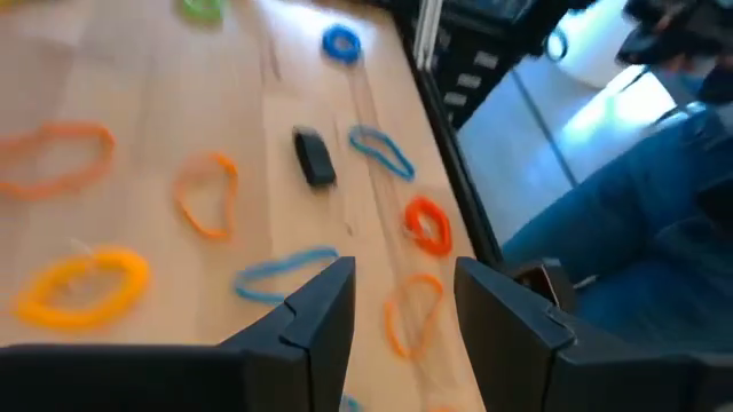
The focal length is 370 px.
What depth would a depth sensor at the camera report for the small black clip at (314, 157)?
31.1 cm
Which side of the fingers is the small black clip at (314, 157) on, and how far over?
5.7 cm left
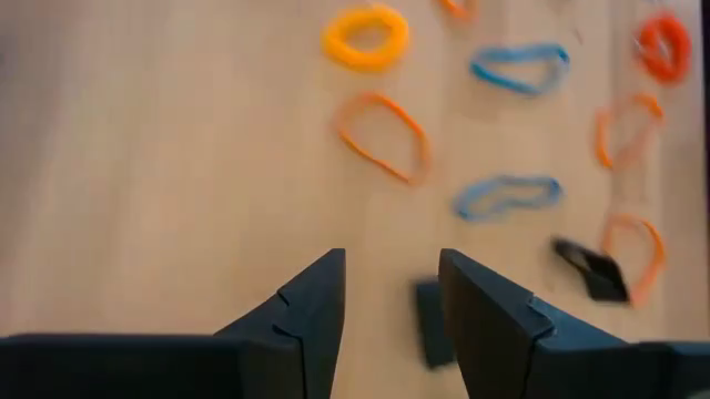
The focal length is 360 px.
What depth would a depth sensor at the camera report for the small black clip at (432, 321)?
22.0 cm
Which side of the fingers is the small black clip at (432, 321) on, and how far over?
3.5 cm right
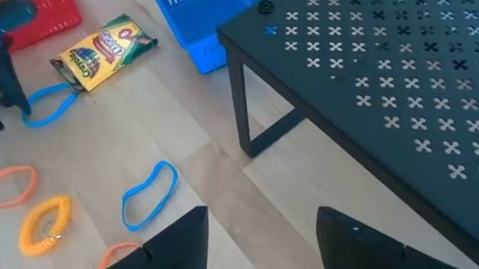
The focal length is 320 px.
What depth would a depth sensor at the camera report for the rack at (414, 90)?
14.5 cm
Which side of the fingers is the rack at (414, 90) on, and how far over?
7.1 cm right
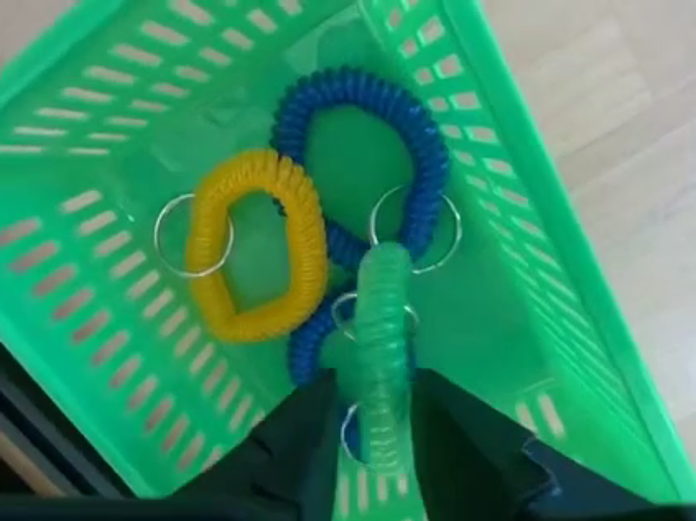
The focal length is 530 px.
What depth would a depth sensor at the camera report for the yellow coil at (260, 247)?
15.7 cm
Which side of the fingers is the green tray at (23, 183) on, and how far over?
8.1 cm left
